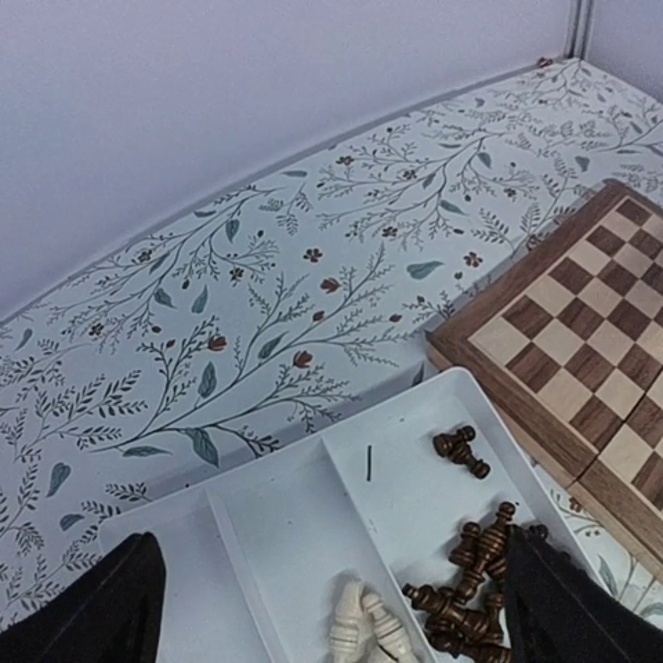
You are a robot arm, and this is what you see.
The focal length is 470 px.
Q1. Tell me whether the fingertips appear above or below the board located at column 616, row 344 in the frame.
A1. below

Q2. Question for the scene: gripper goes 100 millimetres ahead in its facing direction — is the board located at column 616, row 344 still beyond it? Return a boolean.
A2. true

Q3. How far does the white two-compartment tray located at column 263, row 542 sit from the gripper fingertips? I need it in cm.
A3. 21.1 centimetres

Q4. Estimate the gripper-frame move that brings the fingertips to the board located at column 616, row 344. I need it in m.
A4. 0.208 metres right, 0.056 metres down, 0.206 metres forward

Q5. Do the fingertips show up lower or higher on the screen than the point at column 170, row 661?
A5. higher

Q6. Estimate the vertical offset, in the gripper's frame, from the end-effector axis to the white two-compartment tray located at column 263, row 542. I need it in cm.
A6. 16.0 centimetres down

